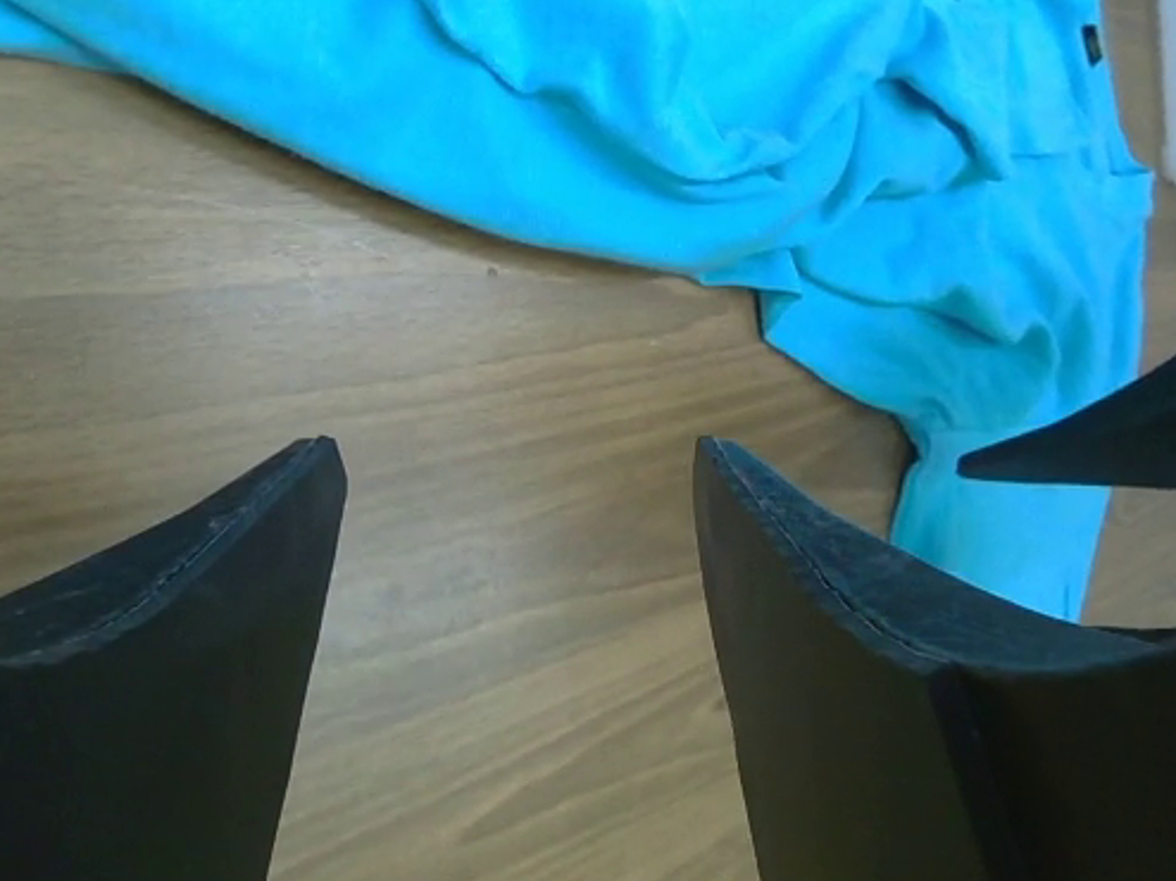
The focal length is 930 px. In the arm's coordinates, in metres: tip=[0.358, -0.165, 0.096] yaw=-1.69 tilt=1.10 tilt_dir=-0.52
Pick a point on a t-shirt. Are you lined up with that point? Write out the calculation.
T-shirt: at (503, 34)
Where the gripper would land if it went straight down: (307, 449)
Offset right in the image ≈ 0.032 m
Offset up in the image ≈ 0.095 m
Image right, in the arm's axes = (cos(yaw), sin(yaw)) = (cos(-1.69), sin(-1.69)) = (-0.119, -0.993)
Image up, in the arm's axes = (-sin(yaw), cos(yaw)) = (0.993, -0.119)
Move = offset right · image right + offset up · image up = 0.032 · (-0.119, -0.993) + 0.095 · (0.993, -0.119) = (0.091, -0.043) m
Goal = tip + move = (0.358, -0.165) + (0.091, -0.043) = (0.449, -0.208) m
Length of the move = √(0.091² + (-0.043)²) = 0.101 m
Lined up (within 0.02 m)? 0.101 ≥ 0.02, so no
